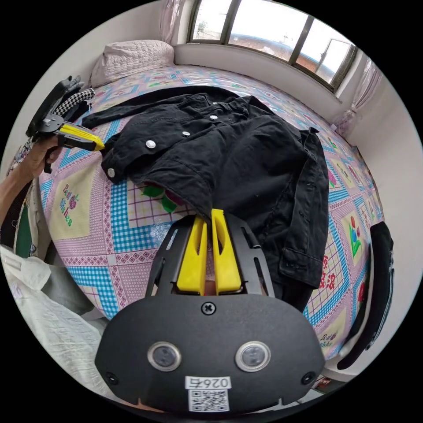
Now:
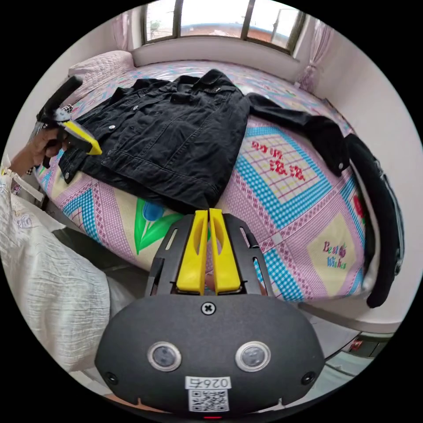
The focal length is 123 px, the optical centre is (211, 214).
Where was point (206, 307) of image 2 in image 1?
on the gripper
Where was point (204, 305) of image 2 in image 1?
on the gripper
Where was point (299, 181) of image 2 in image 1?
[329, 290]
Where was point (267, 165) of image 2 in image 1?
hidden
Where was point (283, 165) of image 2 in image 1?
[324, 276]
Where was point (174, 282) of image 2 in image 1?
on the gripper
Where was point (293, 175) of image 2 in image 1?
[327, 286]
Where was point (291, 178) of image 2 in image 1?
[325, 289]
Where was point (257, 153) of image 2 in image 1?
hidden
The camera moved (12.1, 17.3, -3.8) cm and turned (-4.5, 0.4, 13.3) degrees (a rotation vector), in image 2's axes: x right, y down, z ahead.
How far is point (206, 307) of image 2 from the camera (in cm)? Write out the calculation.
In image 1: it moves with the camera, so can't triangulate
Depth ≈ 4.6 cm
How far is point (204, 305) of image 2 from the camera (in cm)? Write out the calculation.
In image 1: it moves with the camera, so can't triangulate
Depth ≈ 4.6 cm
